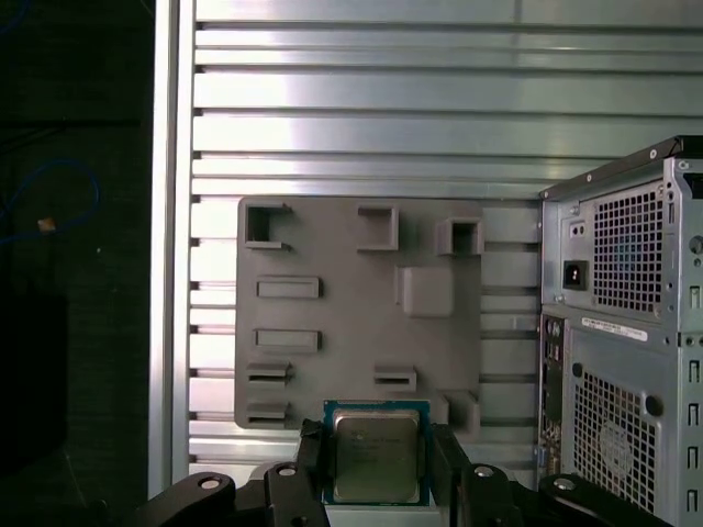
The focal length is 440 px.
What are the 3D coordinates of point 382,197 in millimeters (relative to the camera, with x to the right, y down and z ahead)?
(28, -65, 396)

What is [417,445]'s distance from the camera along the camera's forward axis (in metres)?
0.15

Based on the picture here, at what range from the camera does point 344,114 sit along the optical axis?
0.40 metres

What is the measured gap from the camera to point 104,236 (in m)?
1.25

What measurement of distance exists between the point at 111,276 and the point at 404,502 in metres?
1.32

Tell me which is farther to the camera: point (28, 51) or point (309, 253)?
point (28, 51)

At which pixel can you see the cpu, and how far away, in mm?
(376, 453), 149 mm

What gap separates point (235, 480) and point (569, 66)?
0.48 metres

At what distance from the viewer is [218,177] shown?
1.308ft

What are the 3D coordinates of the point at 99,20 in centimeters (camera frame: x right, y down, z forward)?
(-73.9, -72.7, 125.6)

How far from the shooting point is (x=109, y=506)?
125.2 cm

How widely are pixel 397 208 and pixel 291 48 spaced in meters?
0.18

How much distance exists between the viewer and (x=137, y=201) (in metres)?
1.25

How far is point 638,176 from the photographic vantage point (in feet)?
0.88

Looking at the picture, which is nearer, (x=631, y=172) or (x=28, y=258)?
(x=631, y=172)

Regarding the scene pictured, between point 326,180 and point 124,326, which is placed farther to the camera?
point 124,326

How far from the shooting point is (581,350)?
31.3 cm

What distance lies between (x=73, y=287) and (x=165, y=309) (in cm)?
107.2
